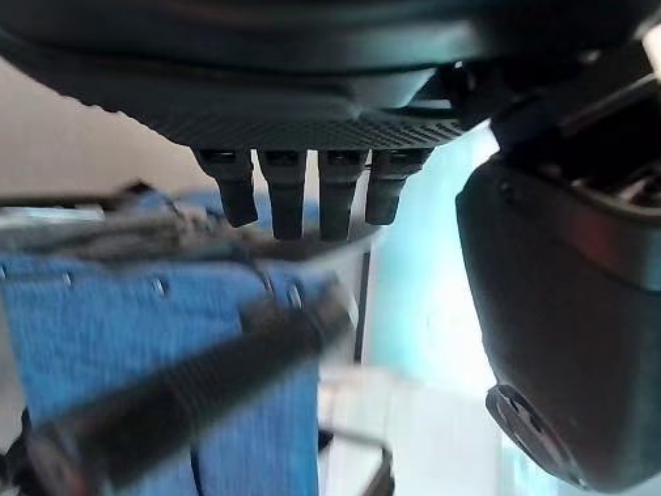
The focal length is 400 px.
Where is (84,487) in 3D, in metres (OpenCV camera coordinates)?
(-0.050, 0.049, 0.076)

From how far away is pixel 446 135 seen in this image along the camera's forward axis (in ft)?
0.255

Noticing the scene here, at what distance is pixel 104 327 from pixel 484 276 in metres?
0.351

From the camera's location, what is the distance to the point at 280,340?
0.136 m

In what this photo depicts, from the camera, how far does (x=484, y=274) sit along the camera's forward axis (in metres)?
0.078

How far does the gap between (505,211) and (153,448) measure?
0.332 ft

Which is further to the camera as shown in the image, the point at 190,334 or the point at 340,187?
the point at 190,334

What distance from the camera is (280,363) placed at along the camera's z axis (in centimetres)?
12.9

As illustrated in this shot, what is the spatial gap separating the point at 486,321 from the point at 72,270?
1.205ft

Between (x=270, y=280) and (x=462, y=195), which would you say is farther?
(x=270, y=280)

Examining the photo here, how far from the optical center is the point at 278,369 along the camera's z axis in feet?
0.419

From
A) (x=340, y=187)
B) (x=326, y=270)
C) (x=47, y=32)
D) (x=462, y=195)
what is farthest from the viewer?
(x=326, y=270)

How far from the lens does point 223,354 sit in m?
0.120

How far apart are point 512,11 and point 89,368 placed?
42.2 cm

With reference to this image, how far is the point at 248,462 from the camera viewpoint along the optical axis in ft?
0.817

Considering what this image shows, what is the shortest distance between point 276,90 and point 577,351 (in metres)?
0.065

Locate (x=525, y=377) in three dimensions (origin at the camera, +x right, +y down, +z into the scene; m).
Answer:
(0.039, 0.026, 0.079)

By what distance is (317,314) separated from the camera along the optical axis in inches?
6.39

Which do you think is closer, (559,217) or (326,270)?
(559,217)

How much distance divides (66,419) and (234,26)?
0.089 metres

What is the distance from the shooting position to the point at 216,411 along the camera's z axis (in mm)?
117

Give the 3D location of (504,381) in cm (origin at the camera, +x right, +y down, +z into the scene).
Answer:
(3.8, 2.9, 8.6)

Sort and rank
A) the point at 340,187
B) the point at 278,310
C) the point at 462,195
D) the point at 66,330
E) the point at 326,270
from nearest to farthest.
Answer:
the point at 462,195
the point at 340,187
the point at 278,310
the point at 326,270
the point at 66,330
